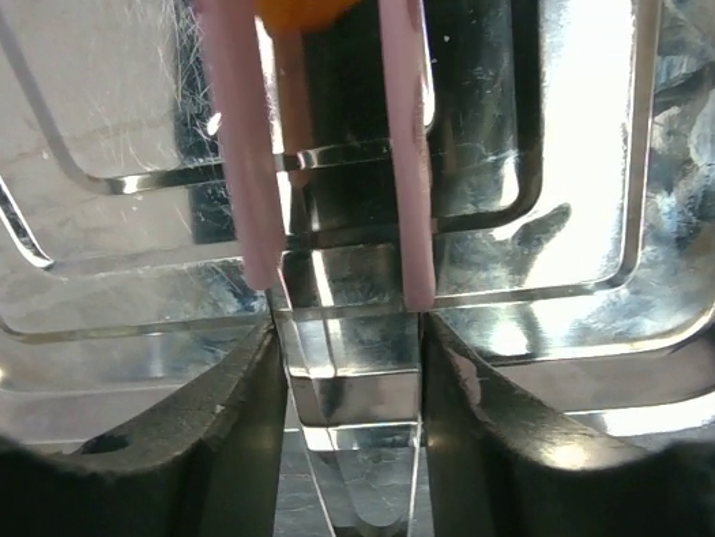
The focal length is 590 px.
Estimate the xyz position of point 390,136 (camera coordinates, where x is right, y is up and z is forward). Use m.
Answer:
(0.007, 0.029, 0.128)

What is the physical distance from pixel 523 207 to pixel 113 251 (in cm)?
10.4

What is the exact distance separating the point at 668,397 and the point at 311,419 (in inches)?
3.88

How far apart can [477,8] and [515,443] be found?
8.2 cm

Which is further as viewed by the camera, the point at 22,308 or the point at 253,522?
the point at 22,308

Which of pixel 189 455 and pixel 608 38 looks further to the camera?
pixel 608 38

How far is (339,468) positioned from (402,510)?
0.028 meters

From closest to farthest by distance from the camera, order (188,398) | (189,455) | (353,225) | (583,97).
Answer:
1. (189,455)
2. (188,398)
3. (583,97)
4. (353,225)

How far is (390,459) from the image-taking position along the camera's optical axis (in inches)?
7.19

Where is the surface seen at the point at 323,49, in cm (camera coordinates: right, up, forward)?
(-0.7, 4.4, 11.9)

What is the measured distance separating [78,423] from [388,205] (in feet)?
0.410

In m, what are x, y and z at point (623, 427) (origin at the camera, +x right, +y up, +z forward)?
(0.072, -0.043, 0.159)

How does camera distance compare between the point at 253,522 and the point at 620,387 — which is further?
the point at 620,387

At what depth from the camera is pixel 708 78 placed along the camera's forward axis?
11.5 centimetres

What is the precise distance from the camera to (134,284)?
15.9 cm

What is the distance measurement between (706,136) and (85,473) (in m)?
0.129

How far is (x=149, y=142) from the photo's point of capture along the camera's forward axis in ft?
0.441

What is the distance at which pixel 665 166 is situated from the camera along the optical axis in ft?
0.415

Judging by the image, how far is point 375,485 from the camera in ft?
0.619

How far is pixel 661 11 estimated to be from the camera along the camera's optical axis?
0.358 feet

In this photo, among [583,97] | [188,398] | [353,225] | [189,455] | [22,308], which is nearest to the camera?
[189,455]

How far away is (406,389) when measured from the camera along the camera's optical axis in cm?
16.9

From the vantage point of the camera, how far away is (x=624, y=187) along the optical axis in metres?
0.130
